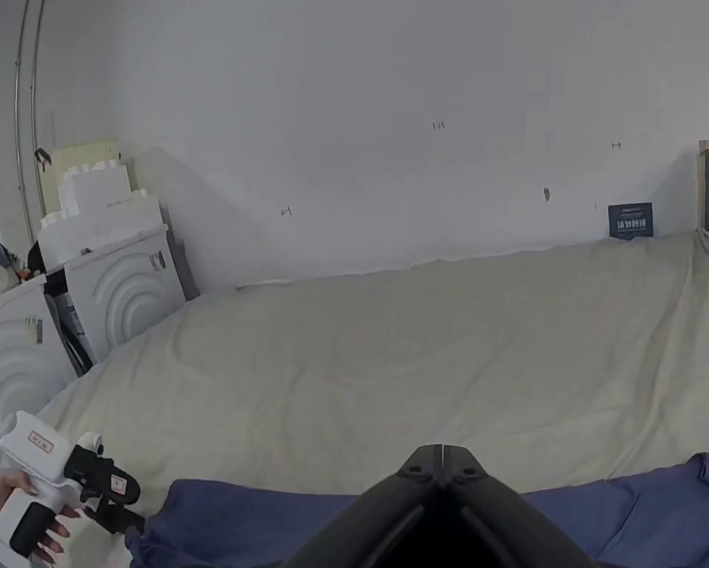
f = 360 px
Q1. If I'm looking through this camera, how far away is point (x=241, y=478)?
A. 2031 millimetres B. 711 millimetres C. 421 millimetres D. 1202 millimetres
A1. C

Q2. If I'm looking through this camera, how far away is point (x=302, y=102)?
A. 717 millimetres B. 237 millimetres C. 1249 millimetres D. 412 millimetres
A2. C

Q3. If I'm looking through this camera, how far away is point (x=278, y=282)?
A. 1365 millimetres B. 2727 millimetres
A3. A

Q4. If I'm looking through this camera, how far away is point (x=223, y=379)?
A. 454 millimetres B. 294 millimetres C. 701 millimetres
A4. C

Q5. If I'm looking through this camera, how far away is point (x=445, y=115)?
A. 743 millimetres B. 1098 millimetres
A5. B

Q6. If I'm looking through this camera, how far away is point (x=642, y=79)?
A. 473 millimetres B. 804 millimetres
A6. B

